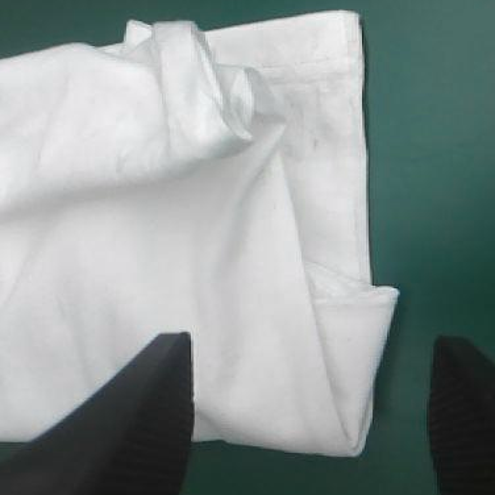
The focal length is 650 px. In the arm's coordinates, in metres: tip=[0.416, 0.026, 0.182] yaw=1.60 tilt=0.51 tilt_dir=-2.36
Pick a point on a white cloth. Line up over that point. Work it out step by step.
White cloth: pixel (221, 208)
Going straight down, the gripper lands at: (413, 308)
Offset right in the image ≈ -0.072 m
Offset up in the image ≈ 0.032 m
Image right, in the arm's axes = (cos(yaw), sin(yaw)) = (cos(1.60), sin(1.60)) = (-0.029, 1.000)
Image up, in the arm's axes = (-sin(yaw), cos(yaw)) = (-1.000, -0.029)
Move = offset right · image right + offset up · image up = -0.072 · (-0.029, 1.000) + 0.032 · (-1.000, -0.029) = (-0.030, -0.073) m
New position = tip + move = (0.416, 0.026) + (-0.030, -0.073) = (0.386, -0.047) m
Length of the move = √((-0.030)² + (-0.073)²) = 0.079 m
Lined up to begin with (within 0.02 m)? 0.079 ≥ 0.02, so no
